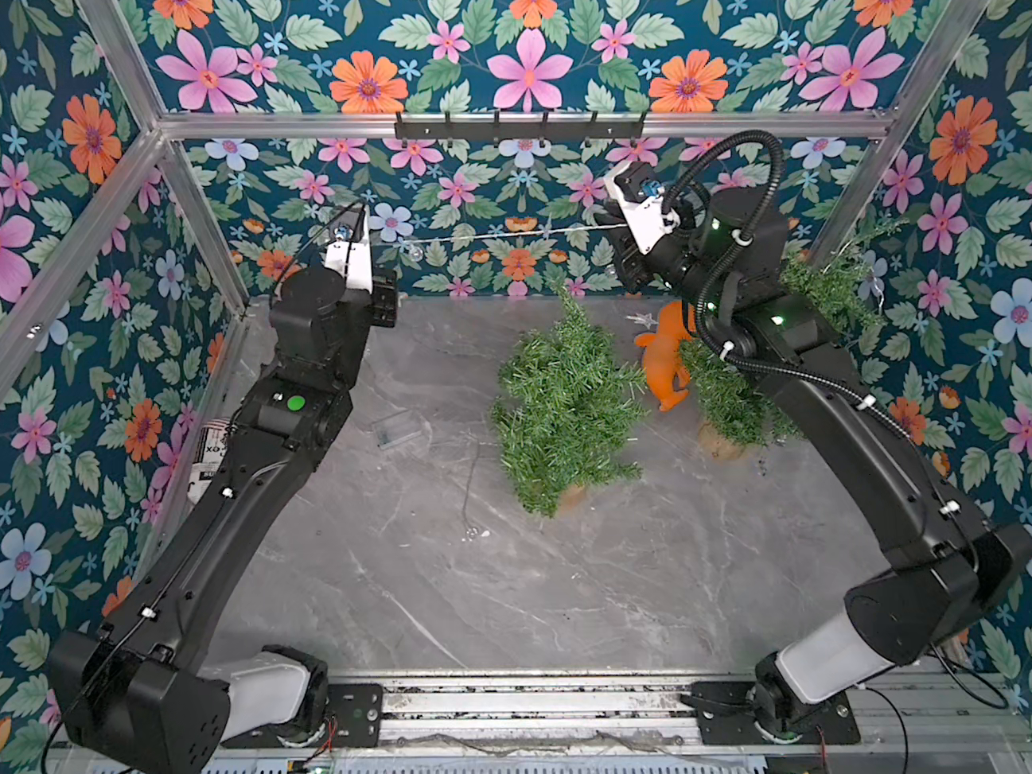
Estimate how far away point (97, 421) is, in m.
0.849
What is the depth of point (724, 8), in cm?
82.6
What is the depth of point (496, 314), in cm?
123.4
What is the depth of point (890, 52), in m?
0.871
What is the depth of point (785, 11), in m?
0.829
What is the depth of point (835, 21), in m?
0.840
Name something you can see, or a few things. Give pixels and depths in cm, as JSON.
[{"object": "black coat hook rail", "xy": [402, 133], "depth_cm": 93.6}, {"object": "aluminium frame struts", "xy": [171, 132], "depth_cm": 94.6}]
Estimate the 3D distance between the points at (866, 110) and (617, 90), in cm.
41.3
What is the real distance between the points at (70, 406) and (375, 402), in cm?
45.8
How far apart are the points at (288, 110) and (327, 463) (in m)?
0.584
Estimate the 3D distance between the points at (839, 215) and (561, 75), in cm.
59.0
